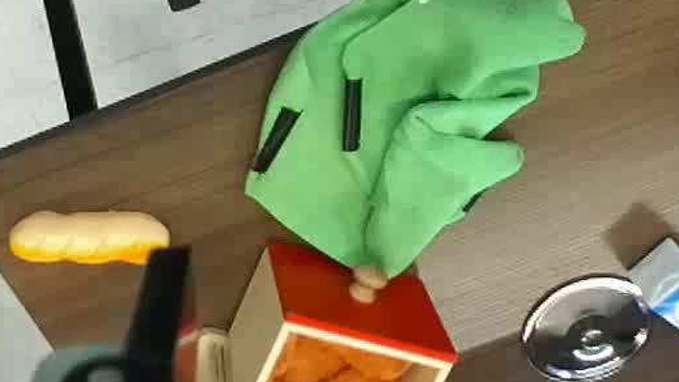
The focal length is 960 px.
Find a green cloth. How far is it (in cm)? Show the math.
Position in the image: (445, 49)
Endpoints: (292, 50), (520, 164)
Apparent span = √((520 − 292)² + (164 − 50)²) = 255 px
Actual span ≈ 15.7 cm
Depth = focal length × actual span / apparent span = 960 × 15.7 / 255 = 59.1 cm
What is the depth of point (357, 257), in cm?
63.7
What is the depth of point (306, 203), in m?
0.624
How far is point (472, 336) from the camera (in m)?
0.709
